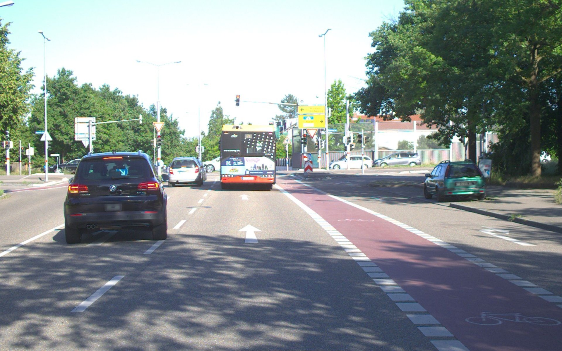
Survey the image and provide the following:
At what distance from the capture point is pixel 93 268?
14170 mm

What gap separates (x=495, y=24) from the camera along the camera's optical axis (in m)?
38.5

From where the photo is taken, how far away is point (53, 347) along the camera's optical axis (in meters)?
8.17

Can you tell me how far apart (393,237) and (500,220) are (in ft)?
23.2

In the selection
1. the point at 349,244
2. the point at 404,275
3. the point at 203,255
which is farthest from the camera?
the point at 349,244

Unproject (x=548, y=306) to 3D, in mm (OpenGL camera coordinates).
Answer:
(2884, -1431, -10757)

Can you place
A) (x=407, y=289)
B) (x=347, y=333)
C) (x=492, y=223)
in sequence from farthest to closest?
(x=492, y=223)
(x=407, y=289)
(x=347, y=333)

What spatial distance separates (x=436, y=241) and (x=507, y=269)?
173 inches

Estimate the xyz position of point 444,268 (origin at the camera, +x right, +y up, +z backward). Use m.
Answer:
(2.34, -1.36, -14.16)

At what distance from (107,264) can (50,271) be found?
3.05 feet

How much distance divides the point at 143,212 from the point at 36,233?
4.81 metres

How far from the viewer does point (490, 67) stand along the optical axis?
1506 inches

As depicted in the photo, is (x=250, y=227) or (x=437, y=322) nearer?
(x=437, y=322)

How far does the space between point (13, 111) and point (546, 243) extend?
110ft

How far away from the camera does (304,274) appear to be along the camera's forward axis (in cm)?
1349

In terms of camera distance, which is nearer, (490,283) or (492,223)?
(490,283)

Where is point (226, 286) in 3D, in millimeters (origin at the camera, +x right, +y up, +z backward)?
(-633, -1370, -12061)

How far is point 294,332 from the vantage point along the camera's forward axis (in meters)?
9.02

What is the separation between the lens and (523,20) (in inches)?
1541

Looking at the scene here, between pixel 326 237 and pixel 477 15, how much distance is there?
21.7 m

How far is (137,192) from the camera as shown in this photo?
17388 millimetres

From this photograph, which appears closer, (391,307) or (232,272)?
(391,307)

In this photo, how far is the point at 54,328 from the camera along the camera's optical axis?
29.8 ft
